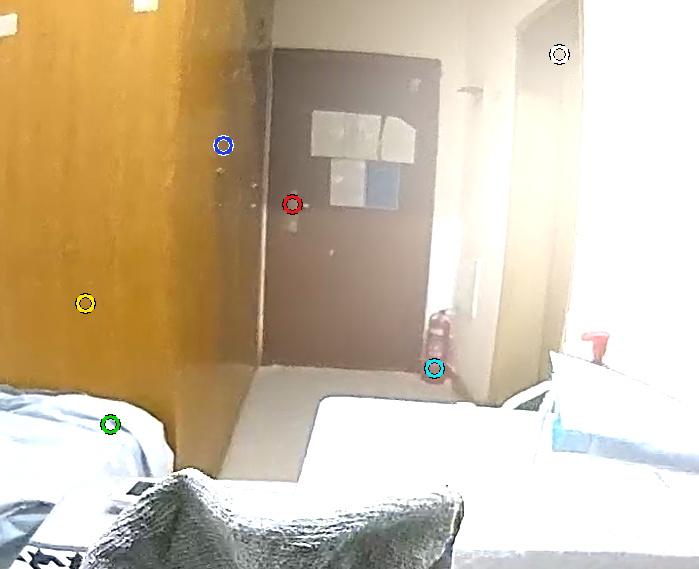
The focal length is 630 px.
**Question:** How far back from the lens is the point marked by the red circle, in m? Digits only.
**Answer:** 3.98

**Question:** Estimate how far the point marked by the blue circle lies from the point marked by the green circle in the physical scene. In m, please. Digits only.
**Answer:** 1.19

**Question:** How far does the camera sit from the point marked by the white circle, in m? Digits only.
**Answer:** 2.67

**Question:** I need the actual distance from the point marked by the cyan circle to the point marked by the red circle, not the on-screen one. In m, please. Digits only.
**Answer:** 1.36

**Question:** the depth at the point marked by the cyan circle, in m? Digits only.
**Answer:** 3.91

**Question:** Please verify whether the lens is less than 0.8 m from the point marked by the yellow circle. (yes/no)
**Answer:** no

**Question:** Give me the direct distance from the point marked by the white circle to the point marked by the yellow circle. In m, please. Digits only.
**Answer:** 2.29

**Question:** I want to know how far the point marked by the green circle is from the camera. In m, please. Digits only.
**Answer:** 1.34

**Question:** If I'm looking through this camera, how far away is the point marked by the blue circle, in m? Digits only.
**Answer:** 2.20

